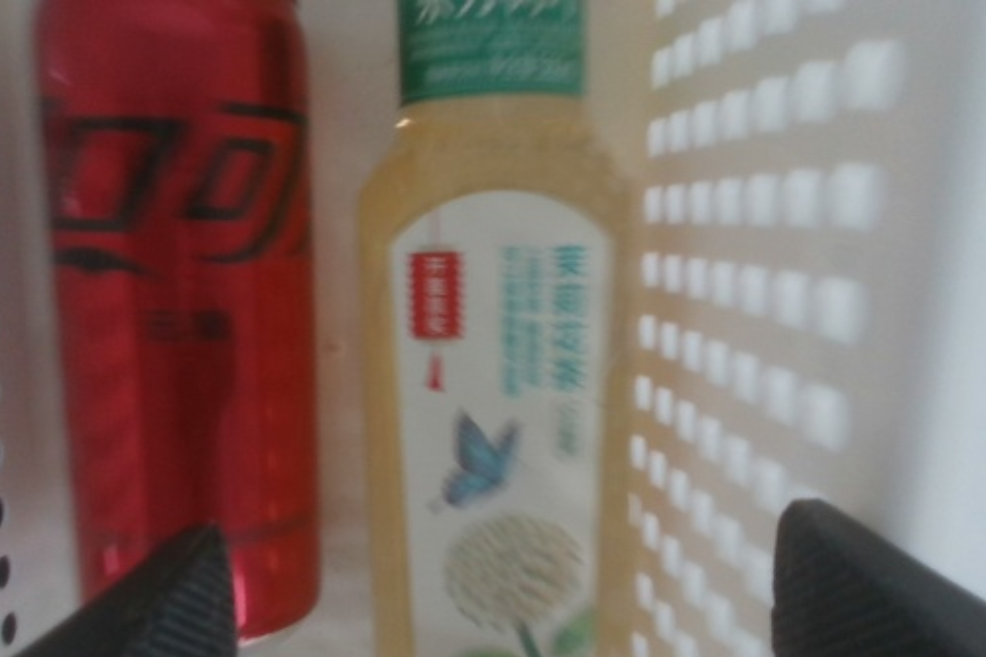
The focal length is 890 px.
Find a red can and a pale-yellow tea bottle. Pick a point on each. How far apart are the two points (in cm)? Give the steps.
Red can: at (178, 296), depth ~ 17.6 cm
Pale-yellow tea bottle: at (493, 396), depth ~ 19.2 cm
Gap in the image plane ~ 6.6 cm
Depth gap = 19.2 - 17.6 = 1.6 cm
Straight-line distance = sqrt(gap in the image plane**2 + depth gap**2) = sqrt(6.6**2 + 1.6**2) = 6.8 cm
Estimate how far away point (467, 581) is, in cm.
19.5
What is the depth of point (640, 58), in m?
0.250
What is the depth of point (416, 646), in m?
0.196
